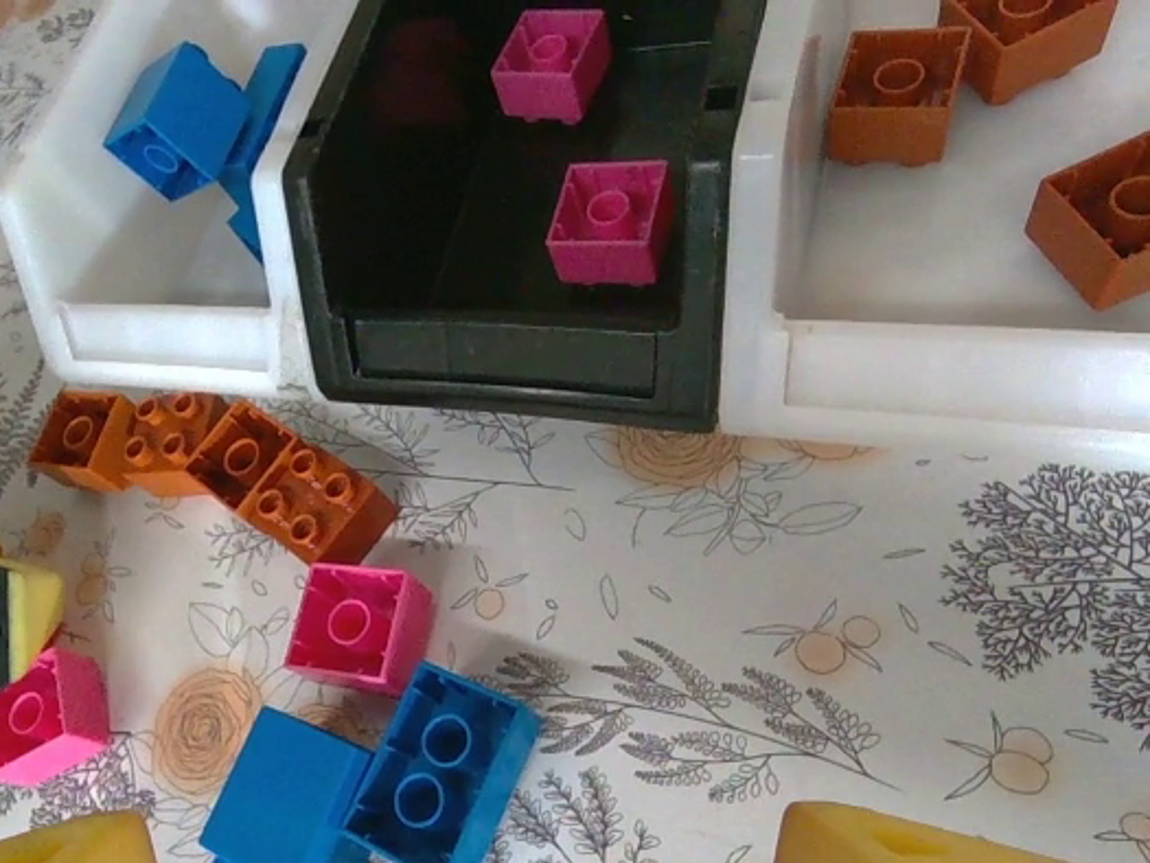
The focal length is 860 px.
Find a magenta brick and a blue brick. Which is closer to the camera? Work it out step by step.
Magenta brick: pixel (548, 71), depth ≈ 29.6 cm
Blue brick: pixel (445, 767), depth ≈ 21.3 cm
Comparison: 21.3 < 29.6
Closer to the camera: blue brick
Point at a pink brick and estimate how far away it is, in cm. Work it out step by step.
Position in the image: (47, 723)
Edge pixels: (46, 651), (46, 780)
Size in the image = 780 − 651 = 129 px
True size ≈ 4.1 cm
Distance = focal length × true size ÷ size in the image = 860 × 4.1 ÷ 129 = 27.3 cm
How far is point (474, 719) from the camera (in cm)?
22.1
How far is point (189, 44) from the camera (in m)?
0.30
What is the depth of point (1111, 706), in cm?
18.7
